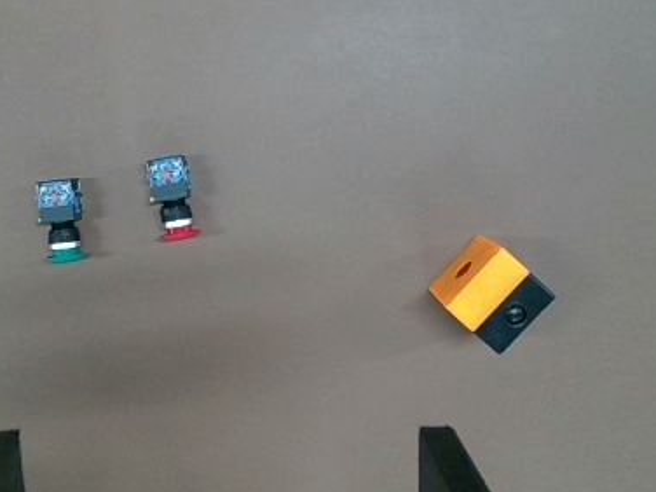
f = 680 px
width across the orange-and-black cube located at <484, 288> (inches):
3.4
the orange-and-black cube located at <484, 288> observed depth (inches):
22.8
